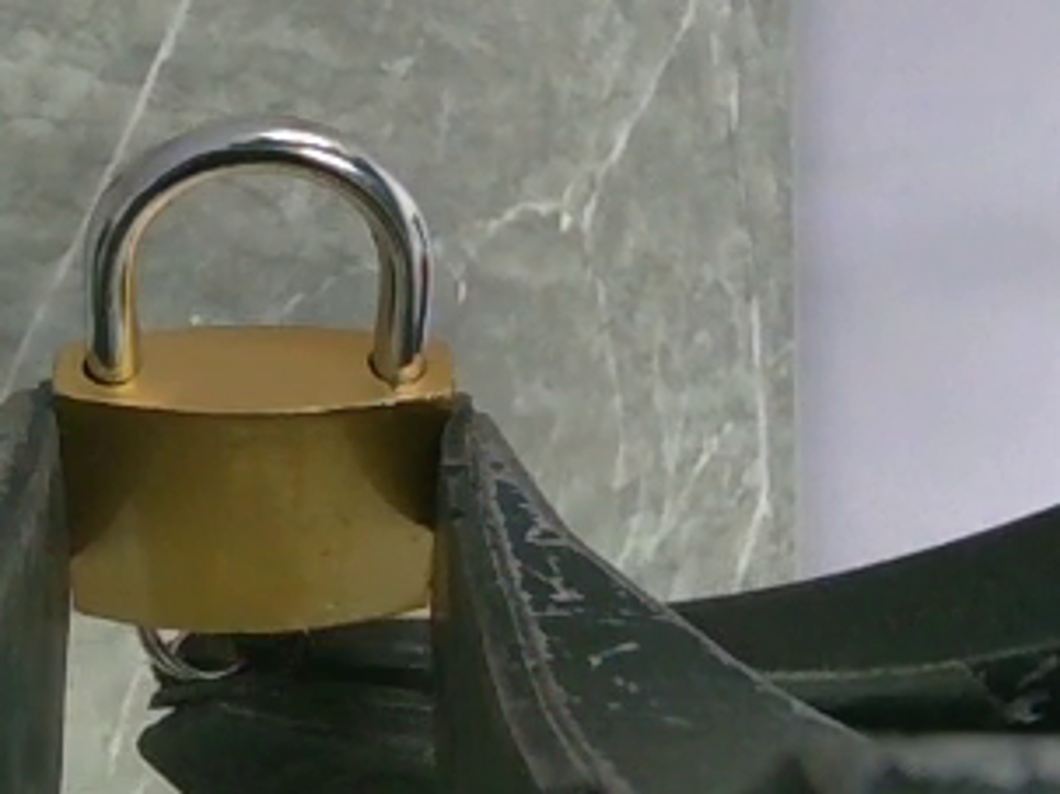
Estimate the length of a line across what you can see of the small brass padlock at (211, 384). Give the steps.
True size ≈ 3.6 cm
Edge pixels: (58, 397), (448, 364)
Size in the image = √((448 - 58)² + (397 - 364)²) = 391 px
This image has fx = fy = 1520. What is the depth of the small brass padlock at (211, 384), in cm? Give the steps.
Distance from the camera = focal length × true size / size in the image = 1520 × 3.6 / 391 = 14.0 cm
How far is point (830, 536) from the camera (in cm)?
77.1
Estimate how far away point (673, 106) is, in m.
0.676
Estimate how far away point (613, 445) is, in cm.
61.6
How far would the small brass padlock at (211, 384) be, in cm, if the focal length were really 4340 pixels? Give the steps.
Distance from the camera = focal length × true size / size in the image = 4340 × 3.6 / 391 = 40.0 cm
